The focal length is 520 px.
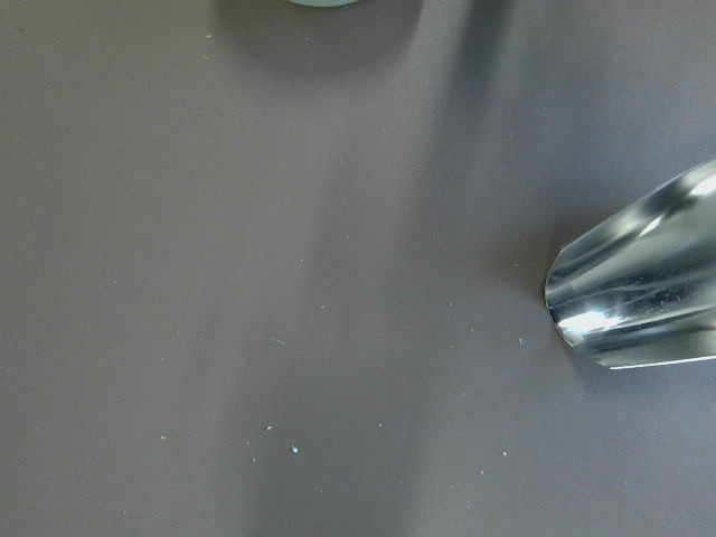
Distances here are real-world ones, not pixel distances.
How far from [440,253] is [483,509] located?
0.145 metres

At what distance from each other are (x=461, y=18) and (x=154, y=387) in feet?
0.960

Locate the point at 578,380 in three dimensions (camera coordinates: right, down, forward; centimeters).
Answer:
(12.3, 6.4, 29.0)

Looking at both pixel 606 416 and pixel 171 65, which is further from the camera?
pixel 171 65

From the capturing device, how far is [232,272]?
1.034ft

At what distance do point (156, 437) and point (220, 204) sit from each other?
0.146 metres

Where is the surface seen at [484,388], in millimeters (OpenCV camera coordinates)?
(71, 69, 294)

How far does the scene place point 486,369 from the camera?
0.967 feet

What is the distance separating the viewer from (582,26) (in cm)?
31.0

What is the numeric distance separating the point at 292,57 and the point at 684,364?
29.2 cm

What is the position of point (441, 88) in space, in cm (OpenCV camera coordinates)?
(5.0, -10.8, 31.4)

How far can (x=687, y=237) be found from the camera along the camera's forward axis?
0.872 ft

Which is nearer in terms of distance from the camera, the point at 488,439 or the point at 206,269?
the point at 488,439

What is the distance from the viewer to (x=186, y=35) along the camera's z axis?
33.5cm

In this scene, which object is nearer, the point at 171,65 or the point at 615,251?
the point at 615,251

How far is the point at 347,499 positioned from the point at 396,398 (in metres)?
0.063

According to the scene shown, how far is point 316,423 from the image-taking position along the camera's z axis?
0.988 ft

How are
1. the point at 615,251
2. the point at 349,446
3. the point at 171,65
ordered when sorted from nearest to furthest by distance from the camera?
the point at 615,251, the point at 349,446, the point at 171,65

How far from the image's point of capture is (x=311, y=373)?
304mm

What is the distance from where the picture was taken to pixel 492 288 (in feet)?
0.982

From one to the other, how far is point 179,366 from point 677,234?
287 millimetres

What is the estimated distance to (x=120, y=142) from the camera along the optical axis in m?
0.331

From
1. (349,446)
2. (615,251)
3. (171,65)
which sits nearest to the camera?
(615,251)
